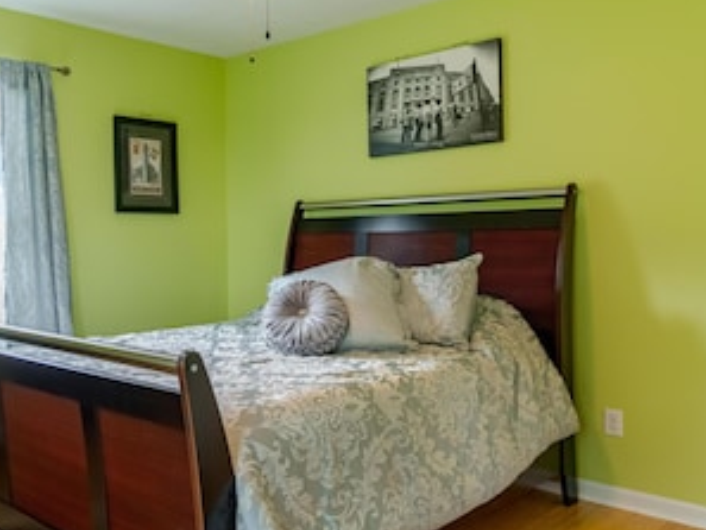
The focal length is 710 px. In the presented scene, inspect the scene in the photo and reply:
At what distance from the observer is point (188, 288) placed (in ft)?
14.9

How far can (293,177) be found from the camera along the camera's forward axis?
4422mm

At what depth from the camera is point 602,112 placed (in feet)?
11.3

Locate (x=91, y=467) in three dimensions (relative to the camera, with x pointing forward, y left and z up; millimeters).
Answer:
(2004, 764, -593)

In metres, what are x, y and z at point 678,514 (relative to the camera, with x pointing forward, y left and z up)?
(3.37, -1.27, -1.01)

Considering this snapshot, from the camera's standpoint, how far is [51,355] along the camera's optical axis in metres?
2.20

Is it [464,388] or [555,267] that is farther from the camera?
[555,267]

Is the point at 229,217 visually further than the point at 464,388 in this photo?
Yes

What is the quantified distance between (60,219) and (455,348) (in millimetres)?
2097

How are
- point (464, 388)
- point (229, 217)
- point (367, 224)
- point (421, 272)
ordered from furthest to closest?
point (229, 217), point (367, 224), point (421, 272), point (464, 388)

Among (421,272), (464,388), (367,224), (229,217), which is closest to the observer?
(464,388)

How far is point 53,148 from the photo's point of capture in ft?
11.7

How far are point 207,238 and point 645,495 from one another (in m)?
2.72

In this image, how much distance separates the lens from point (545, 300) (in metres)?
3.44

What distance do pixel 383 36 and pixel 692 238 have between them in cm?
179

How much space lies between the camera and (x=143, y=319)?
423 centimetres

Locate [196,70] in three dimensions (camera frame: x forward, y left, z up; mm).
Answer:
(4550, 1040, 1294)

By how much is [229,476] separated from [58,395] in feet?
2.24

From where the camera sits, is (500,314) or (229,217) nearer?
(500,314)

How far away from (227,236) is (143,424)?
9.94 feet

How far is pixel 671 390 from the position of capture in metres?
3.38

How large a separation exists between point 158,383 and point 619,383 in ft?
7.65

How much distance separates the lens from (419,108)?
3877 millimetres
